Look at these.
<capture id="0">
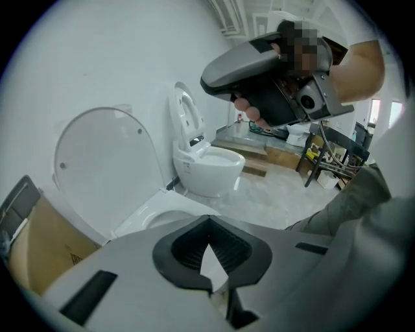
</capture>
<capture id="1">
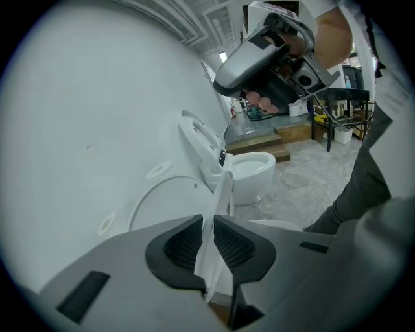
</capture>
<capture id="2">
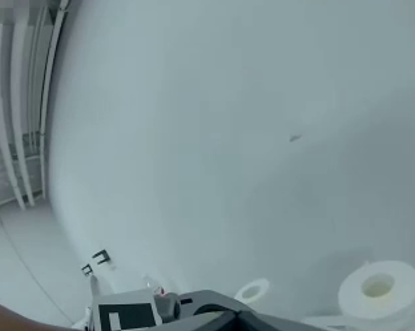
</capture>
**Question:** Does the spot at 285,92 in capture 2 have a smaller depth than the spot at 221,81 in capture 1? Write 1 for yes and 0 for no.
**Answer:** 0

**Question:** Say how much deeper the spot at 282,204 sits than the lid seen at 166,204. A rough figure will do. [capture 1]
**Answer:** 542 mm

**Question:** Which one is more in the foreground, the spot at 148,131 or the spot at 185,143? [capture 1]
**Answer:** the spot at 148,131

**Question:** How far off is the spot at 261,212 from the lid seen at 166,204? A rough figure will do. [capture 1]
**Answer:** 927 mm

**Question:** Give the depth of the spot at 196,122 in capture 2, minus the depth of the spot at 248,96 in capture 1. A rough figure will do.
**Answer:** 495 mm

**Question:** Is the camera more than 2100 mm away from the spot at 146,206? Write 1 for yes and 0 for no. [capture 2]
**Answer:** 0

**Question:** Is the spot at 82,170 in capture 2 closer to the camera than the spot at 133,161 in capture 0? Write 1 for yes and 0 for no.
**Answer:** 0

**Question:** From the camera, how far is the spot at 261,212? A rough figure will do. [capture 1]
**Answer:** 823 mm

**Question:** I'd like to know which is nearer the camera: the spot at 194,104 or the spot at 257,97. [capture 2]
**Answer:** the spot at 257,97

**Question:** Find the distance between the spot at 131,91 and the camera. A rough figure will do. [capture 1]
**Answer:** 415 mm

